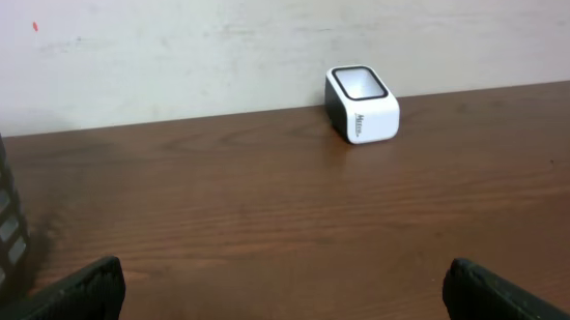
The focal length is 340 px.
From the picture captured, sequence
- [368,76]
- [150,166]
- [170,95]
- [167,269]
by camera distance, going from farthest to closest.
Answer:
[170,95]
[368,76]
[150,166]
[167,269]

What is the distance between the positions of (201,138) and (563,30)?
0.790 metres

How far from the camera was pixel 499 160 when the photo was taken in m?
0.481

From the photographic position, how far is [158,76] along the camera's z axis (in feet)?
1.815

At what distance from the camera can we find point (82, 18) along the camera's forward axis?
1.593 feet

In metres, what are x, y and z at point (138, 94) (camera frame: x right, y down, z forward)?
(-0.246, -0.110, 0.561)

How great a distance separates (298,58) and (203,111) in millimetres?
195

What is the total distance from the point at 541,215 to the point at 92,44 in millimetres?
644

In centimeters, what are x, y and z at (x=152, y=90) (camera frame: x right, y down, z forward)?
(-22.3, -11.7, 56.4)

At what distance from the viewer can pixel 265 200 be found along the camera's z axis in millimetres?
406

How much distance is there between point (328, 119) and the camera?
0.599m

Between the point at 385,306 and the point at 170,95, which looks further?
the point at 170,95

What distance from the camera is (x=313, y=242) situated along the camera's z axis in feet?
1.143

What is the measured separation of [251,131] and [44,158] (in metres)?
0.310

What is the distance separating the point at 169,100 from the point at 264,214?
310mm

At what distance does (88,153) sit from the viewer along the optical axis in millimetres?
500

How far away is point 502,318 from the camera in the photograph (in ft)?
0.235

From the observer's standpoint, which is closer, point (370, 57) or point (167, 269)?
point (167, 269)

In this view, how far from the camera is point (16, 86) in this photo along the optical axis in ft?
1.668

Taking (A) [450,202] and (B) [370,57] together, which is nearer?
(A) [450,202]

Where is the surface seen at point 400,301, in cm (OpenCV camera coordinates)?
(9.9, 12.2, 29.0)

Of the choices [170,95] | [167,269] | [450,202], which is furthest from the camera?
[170,95]

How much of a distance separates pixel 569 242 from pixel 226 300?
350 mm
